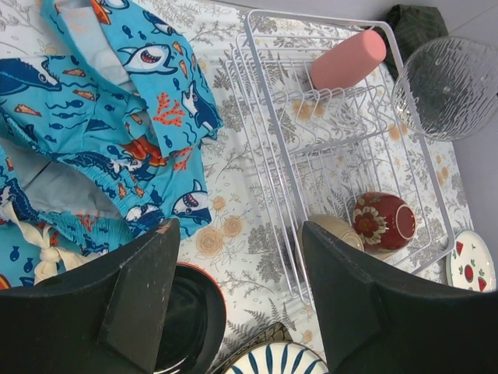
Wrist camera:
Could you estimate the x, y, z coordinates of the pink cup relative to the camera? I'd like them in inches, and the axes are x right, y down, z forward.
(6.7, -7.9, 18.6)

